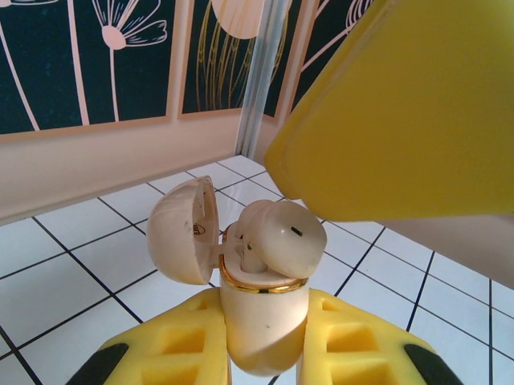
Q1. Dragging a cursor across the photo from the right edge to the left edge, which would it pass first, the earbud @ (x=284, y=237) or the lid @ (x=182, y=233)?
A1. The earbud

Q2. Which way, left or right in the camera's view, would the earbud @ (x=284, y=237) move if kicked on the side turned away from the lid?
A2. Left

